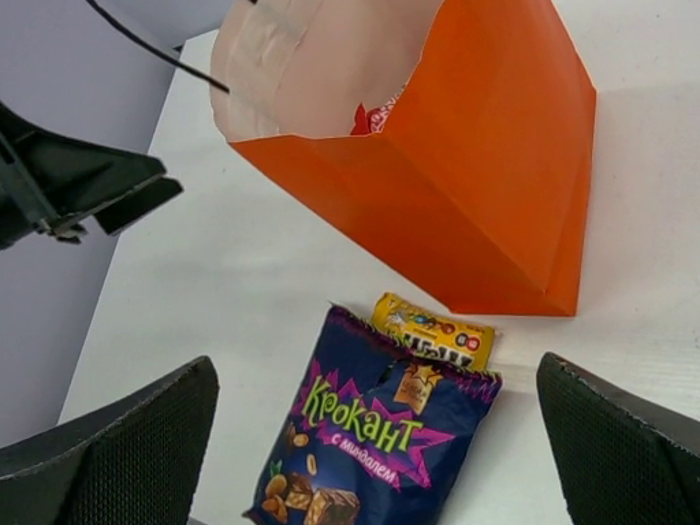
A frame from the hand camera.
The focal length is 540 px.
- How far forward, along the gripper's axis, is the purple bag at pixel 372,472 from the tips of the jaws? In cm, please.
- approx. 7.5 centimeters
- What's the distance to the paper bag at pixel 468,171 from the camera position? In cm, please.
- approx. 27.3 centimeters
- How far laterally do the gripper fingers have to travel to be aligned with the paper bag at pixel 468,171? In cm, please.
- right: 4.4 centimeters
- Determine the left-right offset of the purple bag at pixel 372,472 from the fingertips. In cm, please.
- left: 0.7 centimeters
